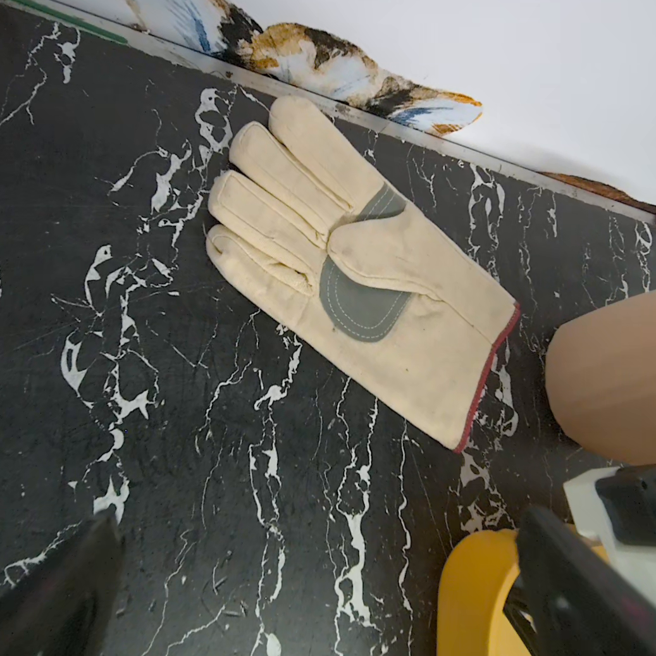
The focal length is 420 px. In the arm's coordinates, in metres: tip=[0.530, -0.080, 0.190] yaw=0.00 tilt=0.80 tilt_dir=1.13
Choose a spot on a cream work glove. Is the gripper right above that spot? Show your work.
Cream work glove: at (331, 252)
Spot straight below the gripper: (207, 451)
Offset right in the image: about 0.072 m
Offset up in the image: about 0.119 m
Image right, in the arm's axes = (cos(yaw), sin(yaw)) = (cos(0.00), sin(0.00)) = (1.000, 0.000)
Image up, in the arm's axes = (-sin(yaw), cos(yaw)) = (0.000, 1.000)
Move = offset right * image right + offset up * image up = 0.072 * (1.000, 0.000) + 0.119 * (0.000, 1.000) = (0.072, 0.119) m
Goal = tip + move = (0.530, -0.080) + (0.072, 0.119) = (0.602, 0.039) m
Length of the move = sqrt(0.072^2 + 0.119^2) = 0.139 m
Lined up (within 0.02 m)? 0.139 >= 0.02, so no
